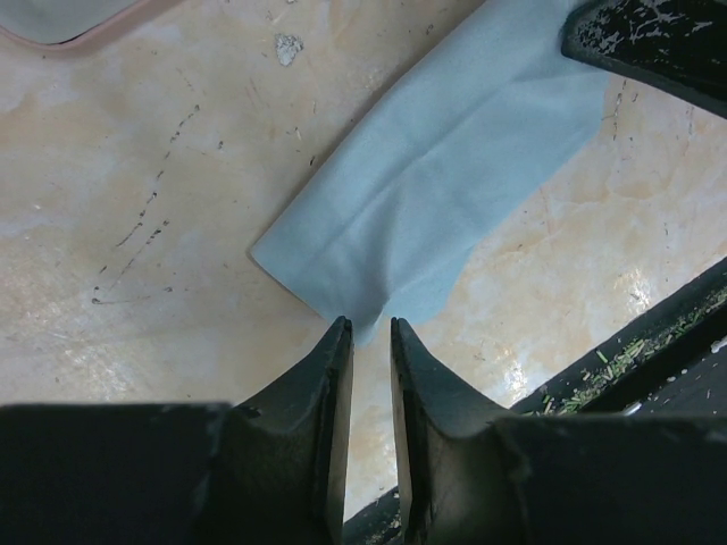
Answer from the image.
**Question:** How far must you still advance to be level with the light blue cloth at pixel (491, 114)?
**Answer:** Around 6.0 centimetres

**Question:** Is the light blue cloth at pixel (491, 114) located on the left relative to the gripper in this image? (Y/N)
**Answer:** N

